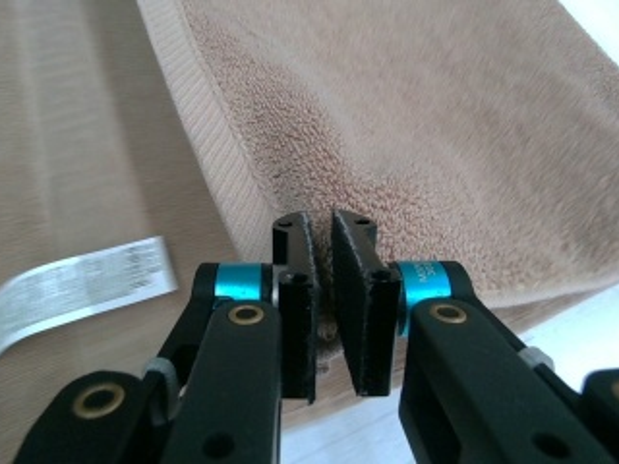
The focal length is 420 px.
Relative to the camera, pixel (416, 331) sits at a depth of 0.07 m.
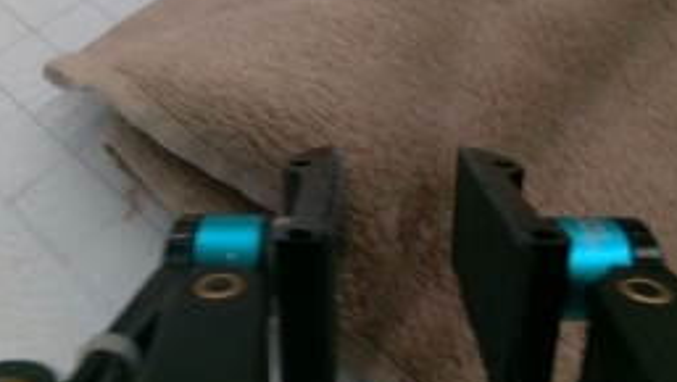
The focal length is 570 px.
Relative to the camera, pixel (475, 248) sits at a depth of 0.09 m.
